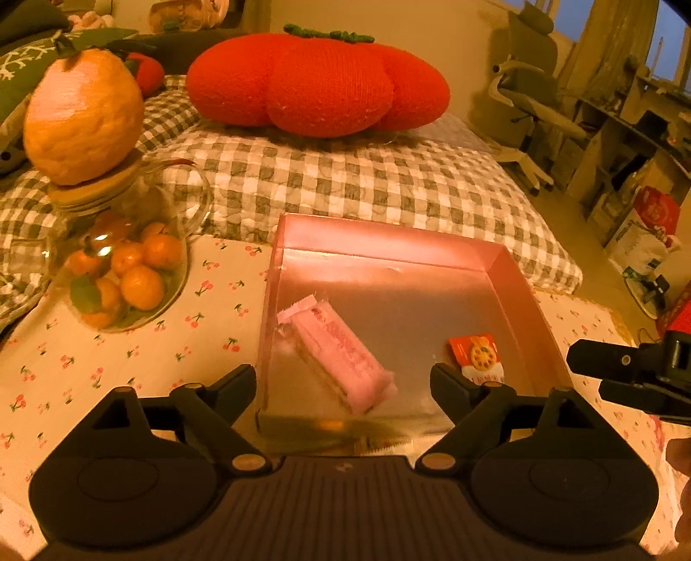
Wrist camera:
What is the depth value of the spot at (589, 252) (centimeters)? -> 128.2 centimeters.
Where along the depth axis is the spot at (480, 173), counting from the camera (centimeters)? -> 40.7 centimeters.
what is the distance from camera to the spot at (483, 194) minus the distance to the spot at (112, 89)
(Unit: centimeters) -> 23.6 centimeters.
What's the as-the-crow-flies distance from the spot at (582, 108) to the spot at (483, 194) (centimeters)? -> 223.7 centimeters.
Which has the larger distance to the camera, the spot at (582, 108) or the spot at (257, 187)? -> The spot at (582, 108).
